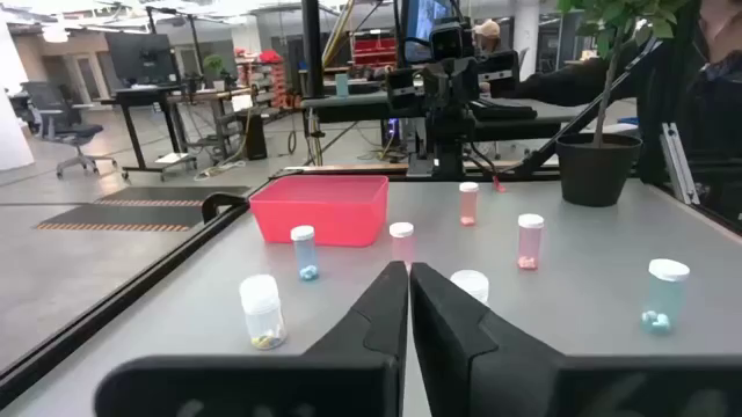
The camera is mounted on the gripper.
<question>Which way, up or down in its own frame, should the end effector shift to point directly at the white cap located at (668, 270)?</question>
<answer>Down.</answer>
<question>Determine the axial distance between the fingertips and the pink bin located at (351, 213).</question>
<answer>16.7 in.</answer>
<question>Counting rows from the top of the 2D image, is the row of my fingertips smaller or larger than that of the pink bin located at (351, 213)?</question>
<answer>Larger.</answer>
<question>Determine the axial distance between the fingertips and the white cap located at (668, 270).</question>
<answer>9.0 in.</answer>
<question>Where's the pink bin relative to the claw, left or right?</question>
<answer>Left.</answer>
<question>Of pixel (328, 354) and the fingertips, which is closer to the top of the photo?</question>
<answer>The fingertips.</answer>
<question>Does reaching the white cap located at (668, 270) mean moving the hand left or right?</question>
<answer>Right.</answer>
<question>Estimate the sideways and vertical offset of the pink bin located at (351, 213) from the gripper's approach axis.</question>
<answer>Left: 1.8 in / down: 5.4 in.</answer>
